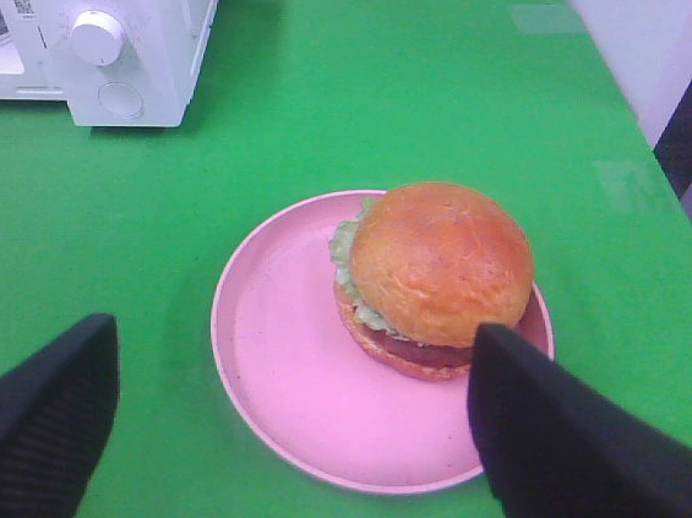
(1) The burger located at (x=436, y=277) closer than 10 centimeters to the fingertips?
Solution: No
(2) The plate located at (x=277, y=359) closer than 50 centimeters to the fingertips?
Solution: Yes
